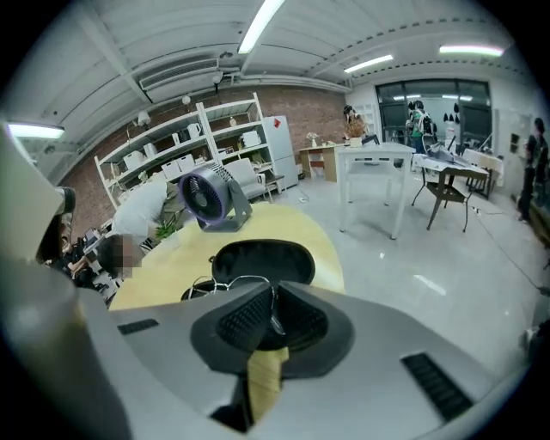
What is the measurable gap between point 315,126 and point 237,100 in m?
2.233

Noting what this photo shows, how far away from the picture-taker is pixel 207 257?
0.265 m

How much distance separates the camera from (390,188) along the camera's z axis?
127.6 cm

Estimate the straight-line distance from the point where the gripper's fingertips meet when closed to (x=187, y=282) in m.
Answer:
0.203

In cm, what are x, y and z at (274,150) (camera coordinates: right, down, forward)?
(-0.1, -129.0, 232.8)

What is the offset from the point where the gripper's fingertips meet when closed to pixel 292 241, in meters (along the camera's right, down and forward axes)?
(0.041, -0.009, 0.137)

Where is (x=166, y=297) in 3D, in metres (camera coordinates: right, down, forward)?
(-0.205, 0.152, 0.179)

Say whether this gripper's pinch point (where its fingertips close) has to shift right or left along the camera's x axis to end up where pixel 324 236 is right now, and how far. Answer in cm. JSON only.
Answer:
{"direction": "right", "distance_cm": 9.9}

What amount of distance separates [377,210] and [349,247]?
29.45 inches

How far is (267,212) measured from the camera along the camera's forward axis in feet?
1.222

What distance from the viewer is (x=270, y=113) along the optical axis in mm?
2550

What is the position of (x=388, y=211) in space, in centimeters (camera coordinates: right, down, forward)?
(137.9, -7.3, 126.6)

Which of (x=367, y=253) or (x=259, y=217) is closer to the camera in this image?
(x=259, y=217)

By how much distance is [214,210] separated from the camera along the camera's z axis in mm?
333

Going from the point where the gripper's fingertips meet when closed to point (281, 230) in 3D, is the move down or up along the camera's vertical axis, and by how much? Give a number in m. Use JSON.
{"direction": "up", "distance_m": 0.025}

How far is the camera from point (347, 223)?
1.331m

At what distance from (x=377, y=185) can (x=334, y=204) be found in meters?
1.073

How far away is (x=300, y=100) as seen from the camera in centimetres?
272.6

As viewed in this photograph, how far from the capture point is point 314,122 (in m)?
3.127

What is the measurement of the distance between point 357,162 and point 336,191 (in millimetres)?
932

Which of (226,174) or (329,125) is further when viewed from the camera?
(329,125)

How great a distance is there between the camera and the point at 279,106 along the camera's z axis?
2.580 m

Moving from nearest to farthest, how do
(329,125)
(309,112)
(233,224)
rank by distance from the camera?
(233,224) < (309,112) < (329,125)

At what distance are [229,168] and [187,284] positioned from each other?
212.8cm

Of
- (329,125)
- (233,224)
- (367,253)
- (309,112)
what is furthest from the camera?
(329,125)
